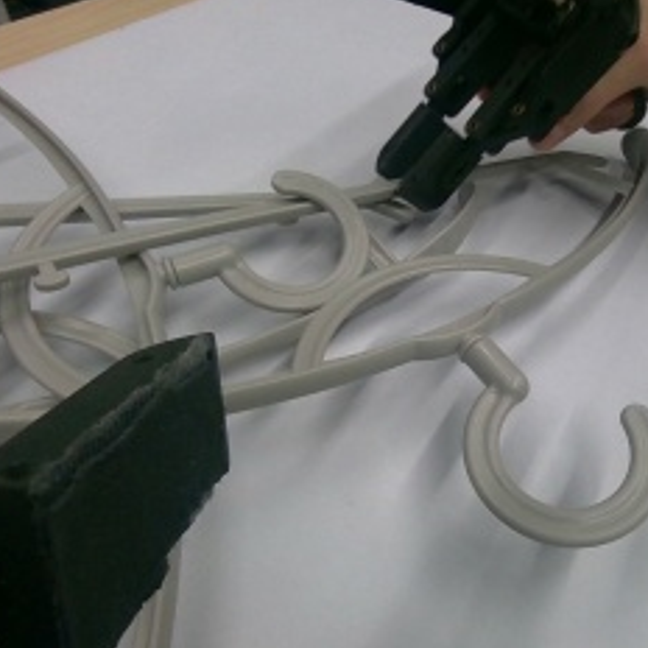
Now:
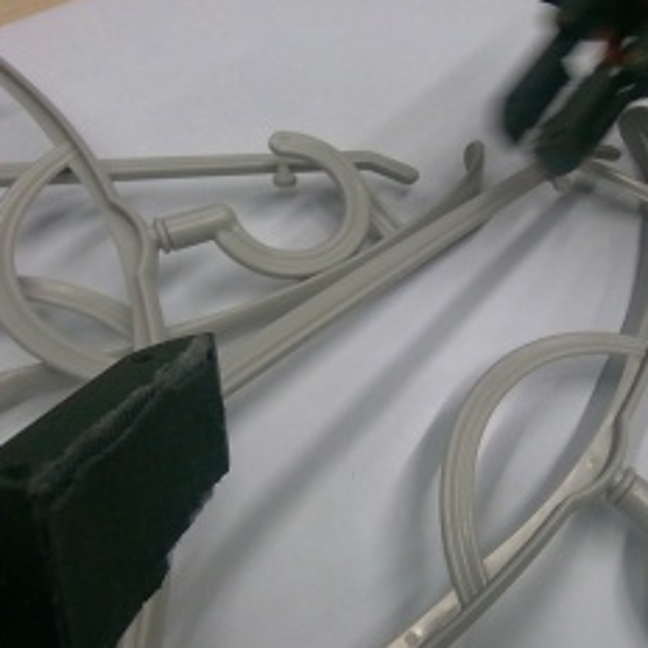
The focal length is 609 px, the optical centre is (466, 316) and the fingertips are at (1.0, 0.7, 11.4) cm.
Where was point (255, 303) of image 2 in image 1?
[259, 336]
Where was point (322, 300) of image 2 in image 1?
[324, 329]
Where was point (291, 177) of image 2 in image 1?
[293, 215]
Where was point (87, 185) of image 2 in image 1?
[99, 224]
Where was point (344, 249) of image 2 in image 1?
[344, 283]
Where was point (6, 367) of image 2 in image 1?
[21, 398]
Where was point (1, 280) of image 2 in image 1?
[17, 316]
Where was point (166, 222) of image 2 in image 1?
[173, 259]
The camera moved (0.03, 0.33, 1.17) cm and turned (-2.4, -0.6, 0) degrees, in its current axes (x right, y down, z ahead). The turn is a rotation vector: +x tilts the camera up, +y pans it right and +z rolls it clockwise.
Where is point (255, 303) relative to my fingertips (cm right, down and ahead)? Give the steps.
Same point in image 1: (259, 336)
Lens distortion: small, but there's too little parallax to triangulate reliably
Depth by eye ≈ 23.4 cm
Right of the camera = (x - centre x) * depth / focal length = (255 - 466) * 23.4 / 609 = -8.1 cm
Down from the camera = (y - centre y) * depth / focal length = (303 - 316) * 23.4 / 609 = -0.5 cm
From the fingertips = (right, down, depth) - fingertips = (-8.1, -0.5, 23.4) - (1.0, 0.7, 11.4) = (-9.1, -1.2, 12.0) cm
Between the fingers? no
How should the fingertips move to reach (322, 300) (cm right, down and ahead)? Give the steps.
Same point in image 1: (324, 329)
Lens distortion: small
With the camera's turn undone = (324, 329) rotated by (2.4, 0.6, 0) degrees = (331, 303)
Parallax in x = 331 - 322 = 9 px, too small to triangulate
Depth by eye ≈ 23.7 cm
Right of the camera = (x - centre x) * depth / focal length = (322 - 466) * 23.7 / 609 = -5.6 cm
Down from the camera = (y - centre y) * depth / focal length = (300 - 316) * 23.7 / 609 = -0.6 cm
From the fingertips = (right, down, depth) - fingertips = (-5.6, -0.6, 23.7) - (1.0, 0.7, 11.4) = (-6.6, -1.3, 12.3) cm
Between the fingers? no
